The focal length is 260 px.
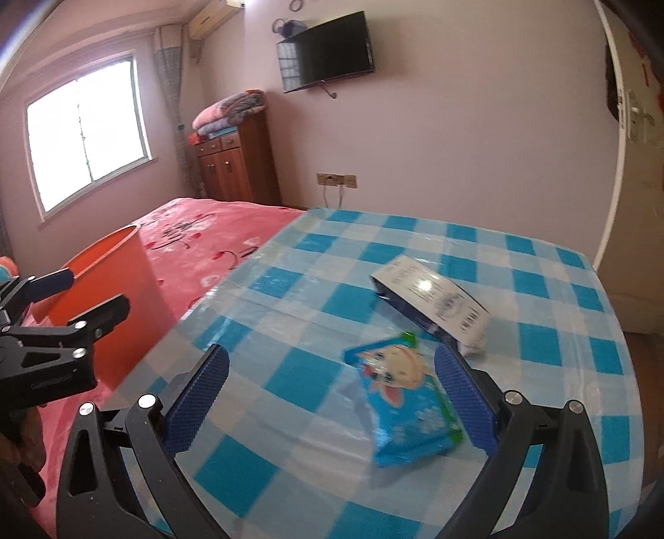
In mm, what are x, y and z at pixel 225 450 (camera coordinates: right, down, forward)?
(-90, 145, 161)

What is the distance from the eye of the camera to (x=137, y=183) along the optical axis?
76.37 inches

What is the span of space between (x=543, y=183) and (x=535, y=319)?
1.208m

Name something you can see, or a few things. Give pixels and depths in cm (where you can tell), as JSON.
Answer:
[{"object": "wooden cabinet", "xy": [237, 162], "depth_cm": 185.9}, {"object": "blue snack packet", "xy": [403, 402], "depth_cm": 16.3}, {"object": "dark television", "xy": [328, 50]}]

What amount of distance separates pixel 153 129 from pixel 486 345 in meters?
3.099

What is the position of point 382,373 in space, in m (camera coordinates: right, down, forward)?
(0.036, 0.075, 0.182)

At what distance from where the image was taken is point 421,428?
14.8 cm

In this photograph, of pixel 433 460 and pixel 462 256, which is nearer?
pixel 433 460

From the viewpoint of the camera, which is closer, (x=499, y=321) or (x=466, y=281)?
(x=499, y=321)

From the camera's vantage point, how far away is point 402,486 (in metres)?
0.131

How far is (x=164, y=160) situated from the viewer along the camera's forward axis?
6.897 feet

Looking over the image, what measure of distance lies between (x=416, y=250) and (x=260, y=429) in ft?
1.044

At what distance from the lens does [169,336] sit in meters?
0.268

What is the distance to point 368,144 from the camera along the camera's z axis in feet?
4.788

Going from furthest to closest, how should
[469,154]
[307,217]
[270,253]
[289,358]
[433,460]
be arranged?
1. [469,154]
2. [307,217]
3. [270,253]
4. [289,358]
5. [433,460]

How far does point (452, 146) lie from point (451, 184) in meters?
0.222

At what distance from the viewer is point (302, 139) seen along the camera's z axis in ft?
5.666

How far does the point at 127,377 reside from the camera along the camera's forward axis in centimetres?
21.2
